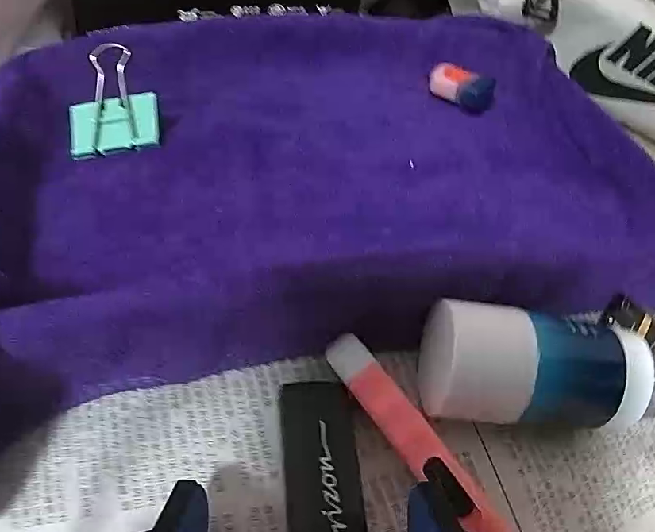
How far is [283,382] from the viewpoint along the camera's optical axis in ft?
0.490

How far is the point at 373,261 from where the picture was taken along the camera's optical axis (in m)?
0.138

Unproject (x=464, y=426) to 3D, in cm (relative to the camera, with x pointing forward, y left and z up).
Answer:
(14.7, -4.5, -5.0)

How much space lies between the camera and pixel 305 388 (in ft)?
0.453

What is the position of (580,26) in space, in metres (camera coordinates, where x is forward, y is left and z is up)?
(0.285, -0.177, 0.180)

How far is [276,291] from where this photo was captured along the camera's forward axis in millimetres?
129

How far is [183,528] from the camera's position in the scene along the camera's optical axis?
0.091m

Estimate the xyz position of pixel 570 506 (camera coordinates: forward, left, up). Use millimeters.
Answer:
(130, -81, -74)

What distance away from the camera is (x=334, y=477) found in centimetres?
12.0

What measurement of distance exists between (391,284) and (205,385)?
6.4 centimetres

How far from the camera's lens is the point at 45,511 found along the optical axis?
11.0 cm

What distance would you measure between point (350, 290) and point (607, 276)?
0.352 ft

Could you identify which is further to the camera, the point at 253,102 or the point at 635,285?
the point at 253,102

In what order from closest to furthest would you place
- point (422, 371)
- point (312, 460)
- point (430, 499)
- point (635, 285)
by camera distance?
point (430, 499)
point (312, 460)
point (422, 371)
point (635, 285)

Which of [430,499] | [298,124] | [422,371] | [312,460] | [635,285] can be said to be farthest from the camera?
[298,124]

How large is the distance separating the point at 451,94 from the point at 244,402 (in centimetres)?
21.8

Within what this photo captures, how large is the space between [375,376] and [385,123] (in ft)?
0.522

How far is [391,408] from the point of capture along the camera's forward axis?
132mm

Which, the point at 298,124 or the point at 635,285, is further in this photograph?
the point at 298,124

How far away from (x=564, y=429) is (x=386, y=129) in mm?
168

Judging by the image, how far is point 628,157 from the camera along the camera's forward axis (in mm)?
236

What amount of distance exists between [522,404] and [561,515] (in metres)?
0.044

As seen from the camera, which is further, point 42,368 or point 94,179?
point 94,179
